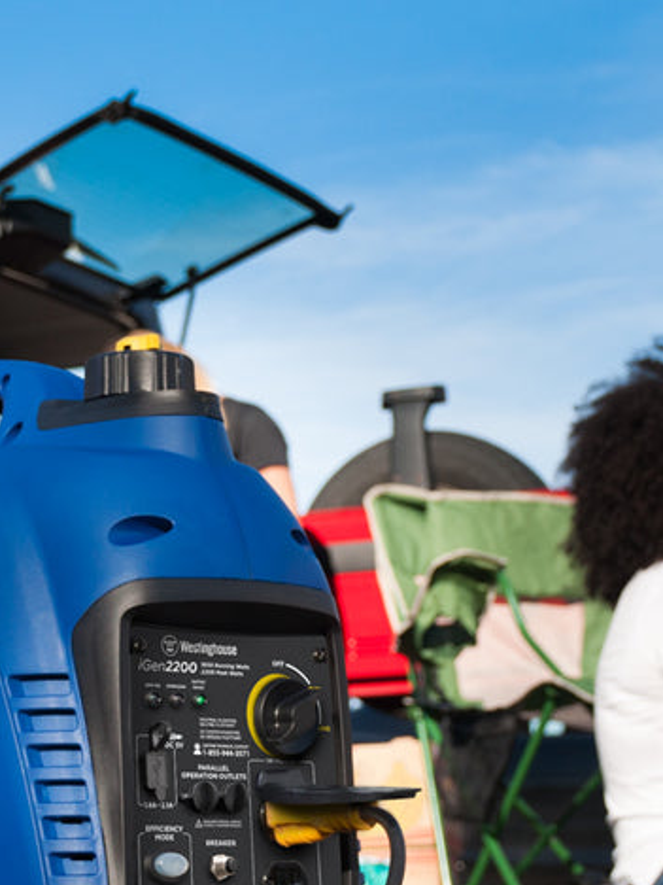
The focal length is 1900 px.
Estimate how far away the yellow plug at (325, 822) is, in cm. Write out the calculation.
Edge pixels: (264, 819), (373, 823)
Real span ≈ 11.2 cm
Span in the image = √((373 - 264)² + (823 - 819)²) = 109 px
Distance = focal length × real span / span in the image = 1900 × 11.2 / 109 = 195.2 cm
